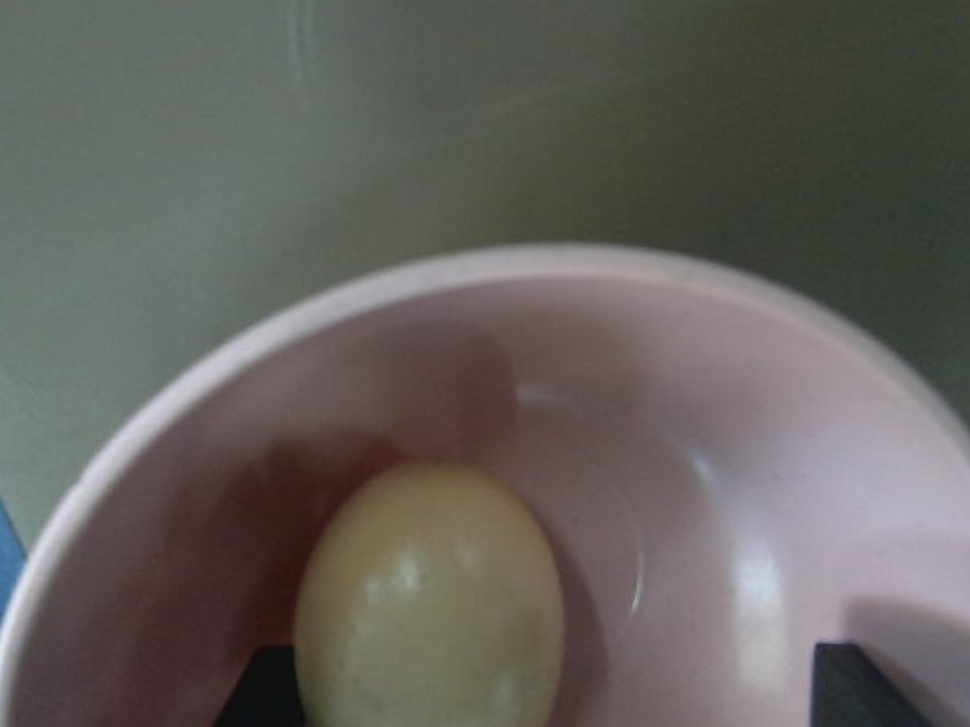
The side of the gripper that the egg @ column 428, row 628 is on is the left.
